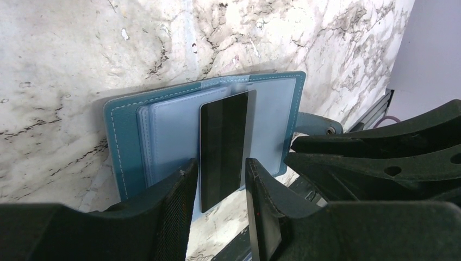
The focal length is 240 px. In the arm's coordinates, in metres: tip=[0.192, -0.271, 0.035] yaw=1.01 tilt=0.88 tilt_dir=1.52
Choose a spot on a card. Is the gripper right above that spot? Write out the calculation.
Card: pixel (224, 146)
Spot straight below the gripper: (207, 155)
Error right in the image ≈ 0.016 m
Error up in the image ≈ 0.001 m
Image right, in the arm's axes = (cos(yaw), sin(yaw)) = (cos(1.01), sin(1.01)) = (0.532, 0.847)
Image up, in the arm's axes = (-sin(yaw), cos(yaw)) = (-0.847, 0.532)
Move = error right × image right + error up × image up = 0.016 × (0.532, 0.847) + 0.001 × (-0.847, 0.532) = (0.008, 0.014) m
New position = tip + move = (0.192, -0.271) + (0.008, 0.014) = (0.200, -0.257) m
Length of the move = √(0.008² + 0.014²) = 0.016 m
Lined up (within 0.02 m)? 0.016 < 0.02, so yes
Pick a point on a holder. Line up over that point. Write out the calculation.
Holder: pixel (128, 135)
Spot straight below the gripper: (207, 155)
Error right in the image ≈ -0.046 m
Error up in the image ≈ 0.031 m
Image right, in the arm's axes = (cos(yaw), sin(yaw)) = (cos(1.01), sin(1.01)) = (0.532, 0.847)
Image up, in the arm's axes = (-sin(yaw), cos(yaw)) = (-0.847, 0.532)
Move = error right × image right + error up × image up = -0.046 × (0.532, 0.847) + 0.031 × (-0.847, 0.532) = (-0.051, -0.022) m
New position = tip + move = (0.192, -0.271) + (-0.051, -0.022) = (0.141, -0.293) m
Length of the move = √((-0.051)² + (-0.022)²) = 0.056 m
Already lined up (within 0.02 m)? 0.056 ≥ 0.02, so no
